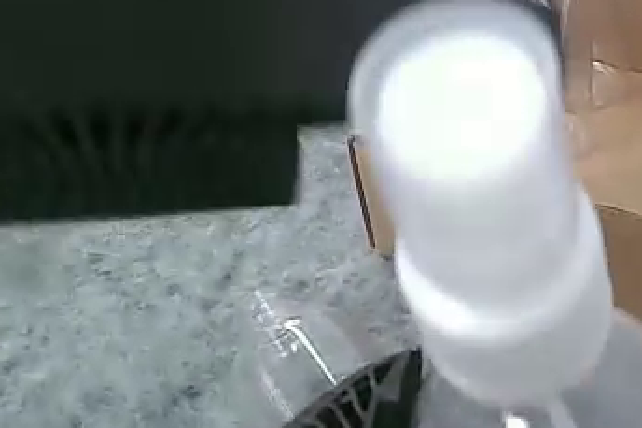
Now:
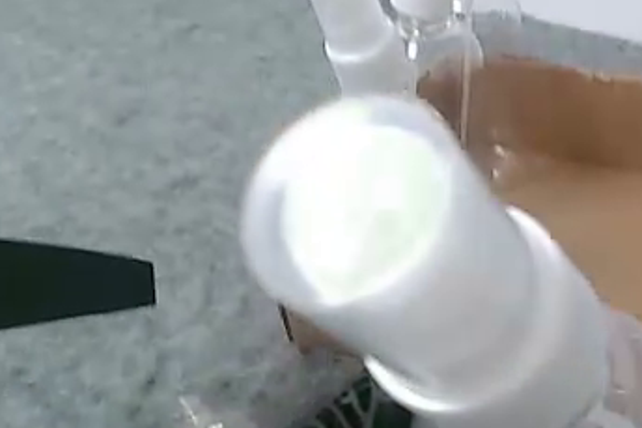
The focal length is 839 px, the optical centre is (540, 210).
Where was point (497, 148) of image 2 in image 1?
[596, 64]
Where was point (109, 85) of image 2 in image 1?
out of view
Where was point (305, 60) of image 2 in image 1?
out of view
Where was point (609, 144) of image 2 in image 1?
out of view
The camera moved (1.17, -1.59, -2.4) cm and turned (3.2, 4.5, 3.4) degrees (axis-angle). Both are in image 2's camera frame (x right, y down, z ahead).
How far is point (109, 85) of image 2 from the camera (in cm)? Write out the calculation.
Same point in image 1: out of view, so can't triangulate
Estimated depth ≈ 48.2 cm
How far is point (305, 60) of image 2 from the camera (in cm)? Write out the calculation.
Same point in image 1: out of view, so can't triangulate
Estimated depth ≈ 50.3 cm
